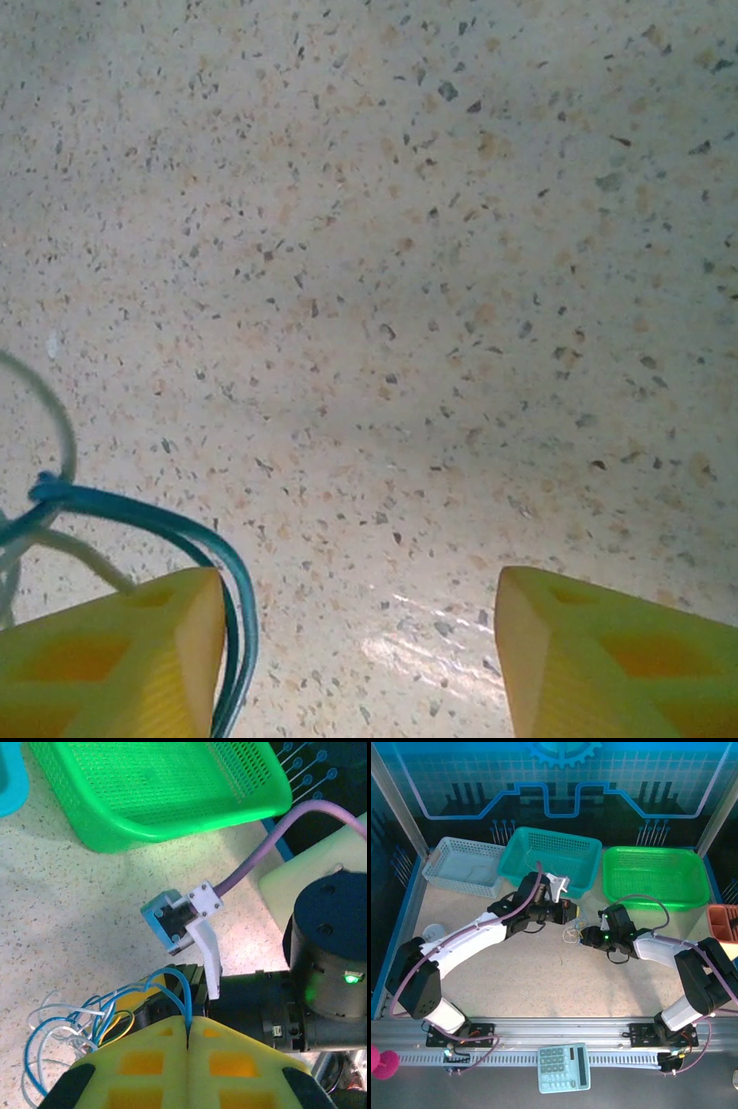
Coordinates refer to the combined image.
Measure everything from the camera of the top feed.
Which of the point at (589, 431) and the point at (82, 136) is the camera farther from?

point at (82, 136)

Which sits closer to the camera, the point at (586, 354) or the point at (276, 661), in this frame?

point at (586, 354)

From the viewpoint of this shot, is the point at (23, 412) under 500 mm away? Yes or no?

Yes.

